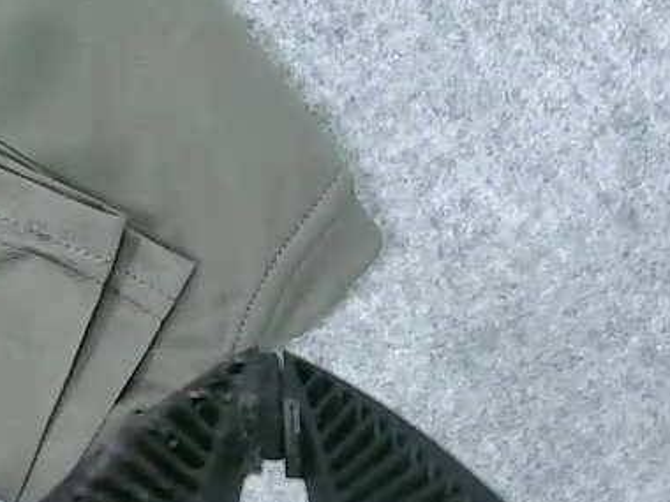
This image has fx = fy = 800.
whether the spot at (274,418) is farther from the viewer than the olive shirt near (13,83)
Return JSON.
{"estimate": false}
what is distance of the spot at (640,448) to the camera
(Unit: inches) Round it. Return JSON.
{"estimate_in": 12}
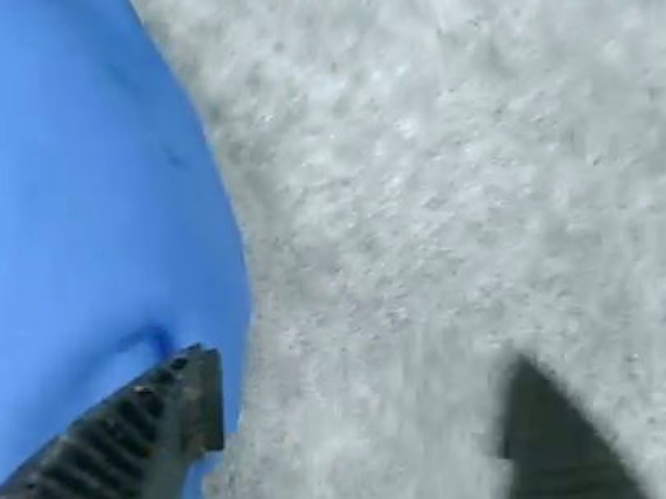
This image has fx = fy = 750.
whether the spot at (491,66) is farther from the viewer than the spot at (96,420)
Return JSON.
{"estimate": true}
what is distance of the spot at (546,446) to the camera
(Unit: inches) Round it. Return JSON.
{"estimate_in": 4}
